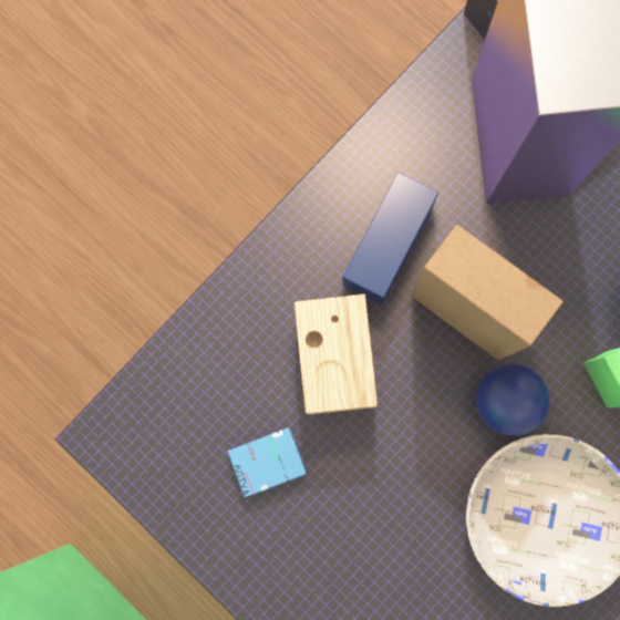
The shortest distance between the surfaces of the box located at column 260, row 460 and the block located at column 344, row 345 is 2 cm.
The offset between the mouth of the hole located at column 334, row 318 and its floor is 1 cm.
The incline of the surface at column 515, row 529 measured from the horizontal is 0 deg.
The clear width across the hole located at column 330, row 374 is 3 cm.
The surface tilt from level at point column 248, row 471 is 0 deg.
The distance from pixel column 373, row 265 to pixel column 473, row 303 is 14 cm.
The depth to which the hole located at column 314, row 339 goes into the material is 2 cm.
